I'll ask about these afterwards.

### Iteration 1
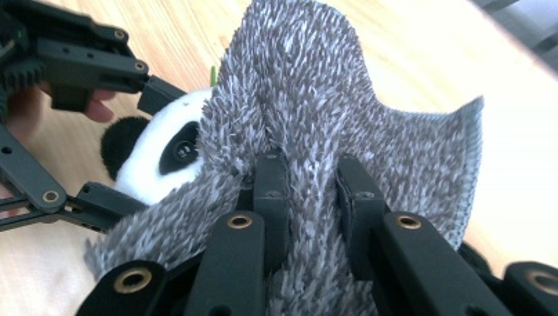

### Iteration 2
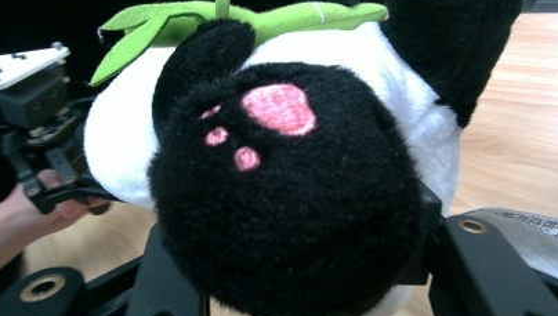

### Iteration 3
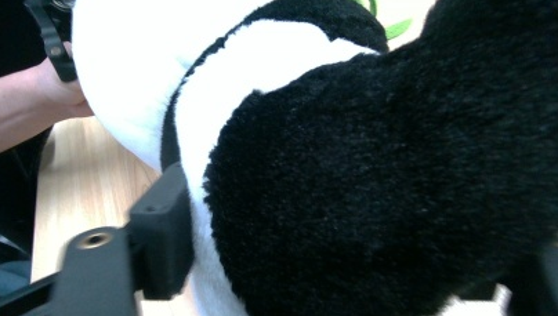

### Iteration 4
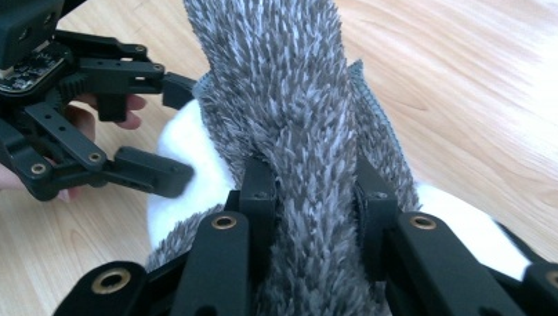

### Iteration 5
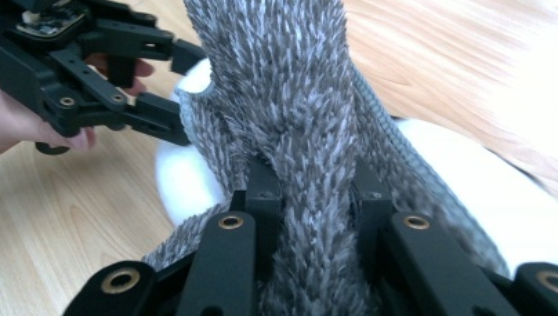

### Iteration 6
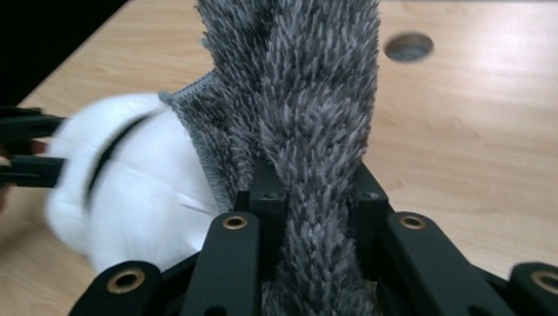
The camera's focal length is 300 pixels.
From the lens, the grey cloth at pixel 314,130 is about 0.079 meters away.
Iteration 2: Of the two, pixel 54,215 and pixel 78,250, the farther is pixel 78,250.
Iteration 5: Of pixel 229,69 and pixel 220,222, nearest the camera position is pixel 220,222.
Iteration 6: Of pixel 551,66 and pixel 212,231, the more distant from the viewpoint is pixel 551,66.
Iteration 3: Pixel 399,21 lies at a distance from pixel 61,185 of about 0.457 meters.
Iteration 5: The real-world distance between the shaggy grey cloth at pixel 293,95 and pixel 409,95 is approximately 0.216 meters.
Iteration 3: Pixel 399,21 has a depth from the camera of 0.369 meters.
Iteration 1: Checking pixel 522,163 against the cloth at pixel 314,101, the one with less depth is the cloth at pixel 314,101.
